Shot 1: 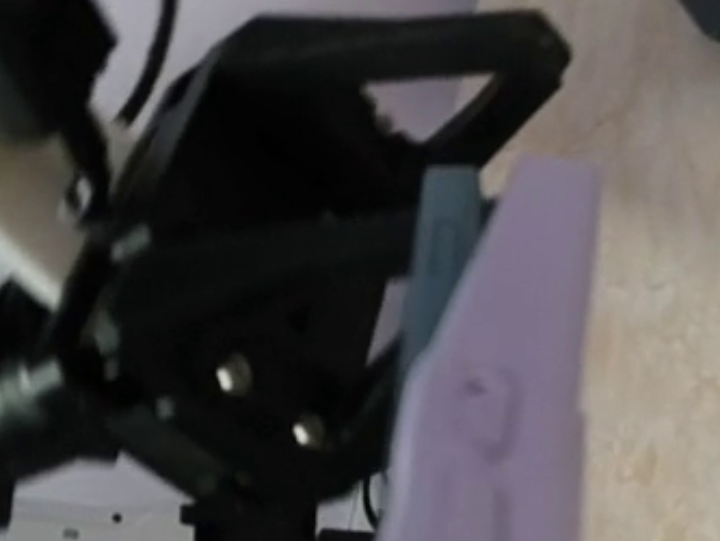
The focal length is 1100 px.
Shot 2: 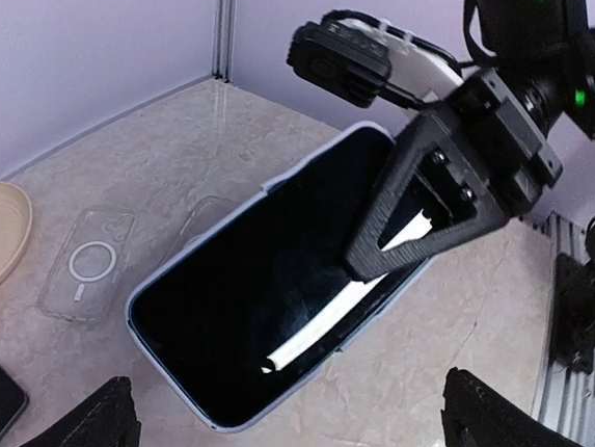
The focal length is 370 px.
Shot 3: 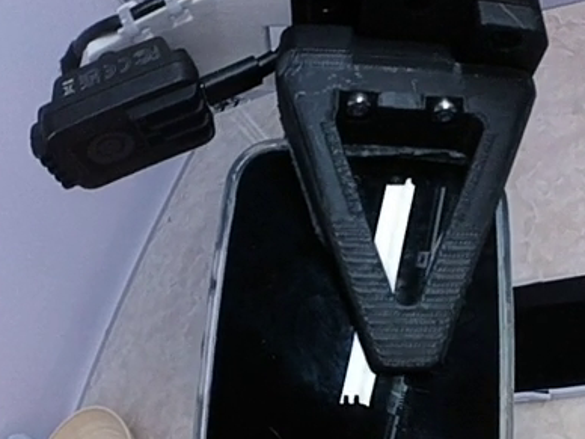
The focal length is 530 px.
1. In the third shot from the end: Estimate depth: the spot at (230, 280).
~20.3 centimeters.
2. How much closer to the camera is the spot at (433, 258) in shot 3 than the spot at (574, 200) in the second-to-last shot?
39.8 centimeters.
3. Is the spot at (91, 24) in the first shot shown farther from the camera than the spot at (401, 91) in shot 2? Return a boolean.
True
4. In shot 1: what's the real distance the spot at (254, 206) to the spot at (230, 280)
~5.6 centimeters.
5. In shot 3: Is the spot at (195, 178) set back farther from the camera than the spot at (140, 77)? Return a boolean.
True
